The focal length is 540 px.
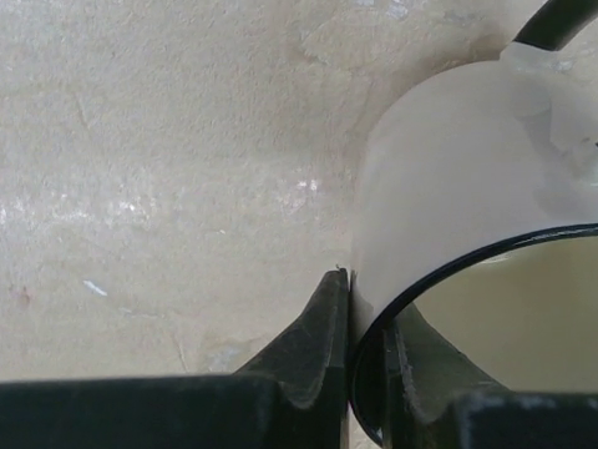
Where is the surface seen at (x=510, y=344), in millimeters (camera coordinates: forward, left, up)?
(154, -63, -36)

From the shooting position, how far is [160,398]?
0.116 feet

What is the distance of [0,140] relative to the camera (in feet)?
0.616

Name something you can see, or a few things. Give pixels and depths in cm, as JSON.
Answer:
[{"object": "white mug", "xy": [456, 173], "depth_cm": 11.3}, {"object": "table", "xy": [82, 101], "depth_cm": 18.1}]

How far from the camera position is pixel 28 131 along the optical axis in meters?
0.186

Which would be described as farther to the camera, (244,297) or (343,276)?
(244,297)

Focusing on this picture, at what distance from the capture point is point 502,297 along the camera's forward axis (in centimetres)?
16.3

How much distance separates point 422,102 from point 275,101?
0.052 metres

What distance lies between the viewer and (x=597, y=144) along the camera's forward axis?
3.75 inches

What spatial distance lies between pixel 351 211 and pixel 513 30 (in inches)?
3.20

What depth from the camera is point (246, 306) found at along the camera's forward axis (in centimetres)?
21.7

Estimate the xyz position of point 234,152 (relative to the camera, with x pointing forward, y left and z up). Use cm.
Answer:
(18.7, 2.1, 2.4)

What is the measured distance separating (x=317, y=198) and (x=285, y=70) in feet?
0.151

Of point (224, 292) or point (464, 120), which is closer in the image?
point (464, 120)

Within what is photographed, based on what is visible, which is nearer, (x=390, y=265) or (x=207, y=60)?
(x=390, y=265)

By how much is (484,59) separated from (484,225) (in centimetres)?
9.2

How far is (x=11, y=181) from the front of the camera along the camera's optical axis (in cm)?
19.5

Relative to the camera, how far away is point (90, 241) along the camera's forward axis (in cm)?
20.5
